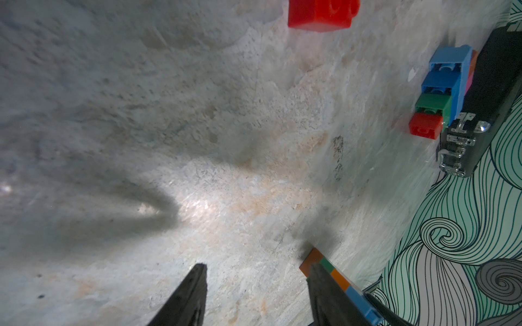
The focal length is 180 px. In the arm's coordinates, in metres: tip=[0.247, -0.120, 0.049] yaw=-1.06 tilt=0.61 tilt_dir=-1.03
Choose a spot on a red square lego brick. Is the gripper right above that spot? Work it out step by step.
Red square lego brick: at (312, 15)
Going straight down, the gripper lands at: (222, 221)
Error right in the image ≈ 0.050 m
Error up in the image ≈ 0.111 m
Image right, in the arm's axes = (cos(yaw), sin(yaw)) = (cos(-1.06), sin(-1.06)) = (0.489, -0.872)
Image up, in the arm's axes = (-sin(yaw), cos(yaw)) = (0.872, 0.489)
Move = error right × image right + error up × image up = 0.050 × (0.489, -0.872) + 0.111 × (0.872, 0.489) = (0.121, 0.011) m
Goal = tip + move = (0.247, -0.120) + (0.121, 0.011) = (0.368, -0.109) m
Distance to move = √(0.121² + 0.011²) = 0.121 m
Lined up (within 0.02 m)? 0.121 ≥ 0.02, so no
